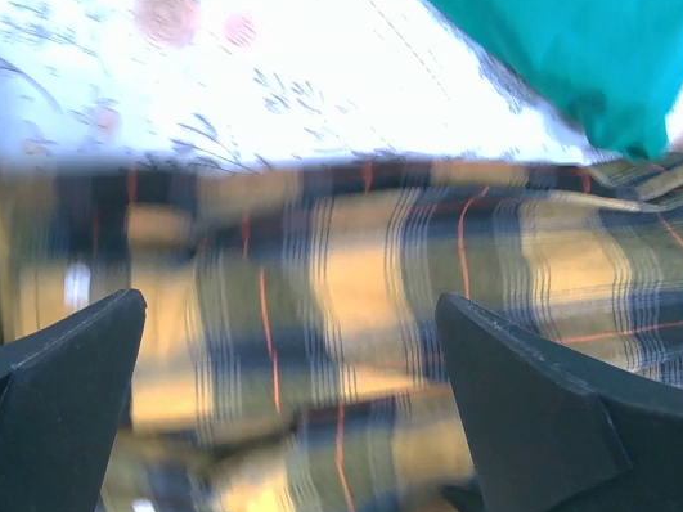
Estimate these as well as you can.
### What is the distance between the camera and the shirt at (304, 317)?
~28.9 cm

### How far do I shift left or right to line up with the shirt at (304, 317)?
right 0.7 cm

